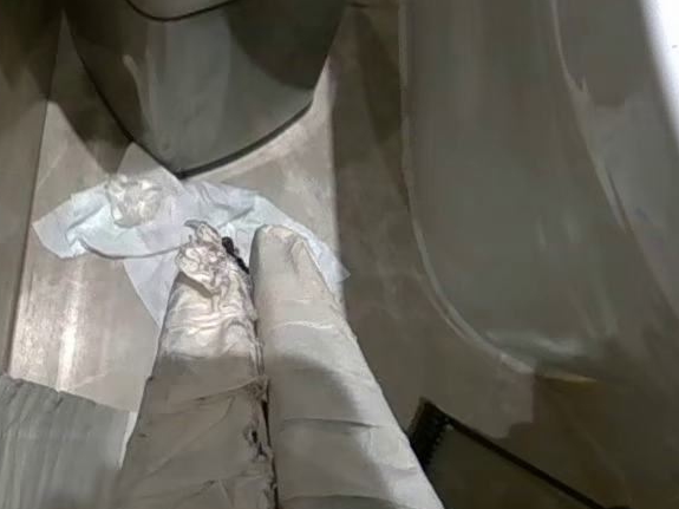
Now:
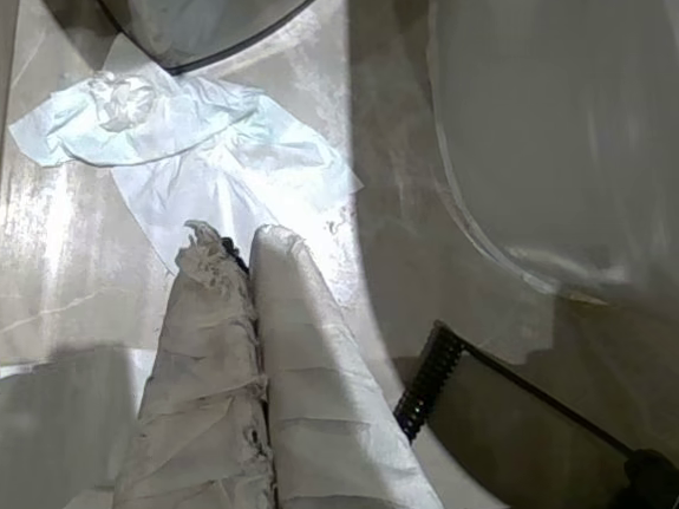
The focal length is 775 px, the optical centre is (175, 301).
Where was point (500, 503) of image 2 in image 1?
out of view
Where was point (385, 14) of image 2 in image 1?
[364, 128]
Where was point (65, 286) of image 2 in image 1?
[79, 365]
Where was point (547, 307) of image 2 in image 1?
[525, 385]
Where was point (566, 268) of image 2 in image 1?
[539, 345]
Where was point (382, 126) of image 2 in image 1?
[364, 223]
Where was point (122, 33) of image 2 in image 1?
[134, 143]
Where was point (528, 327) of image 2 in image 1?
[508, 403]
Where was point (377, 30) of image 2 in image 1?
[357, 141]
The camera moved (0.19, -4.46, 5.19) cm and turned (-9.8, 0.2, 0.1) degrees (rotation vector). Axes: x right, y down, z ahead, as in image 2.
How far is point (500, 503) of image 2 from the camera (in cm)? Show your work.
In image 1: out of view, so can't triangulate
Depth ≈ 56.9 cm
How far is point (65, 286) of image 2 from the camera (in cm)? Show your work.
In image 1: (79, 365)
Lens distortion: small
Without the rotation = (79, 365) rotated by (9.8, -0.2, -0.1) degrees = (76, 232)
Parallax in y = 232 - 286 = -54 px
Pixels from centre = 232 - 301 = -69 px
Depth = (focal length × move down - pixels from centre × move ahead) / parallax = (775 × (-4.46) - (-69) × 5.19) / (-54) = (-3456.5 - (-358.11)) / (-54) = -3098.39 / (-54) = 57.4 cm
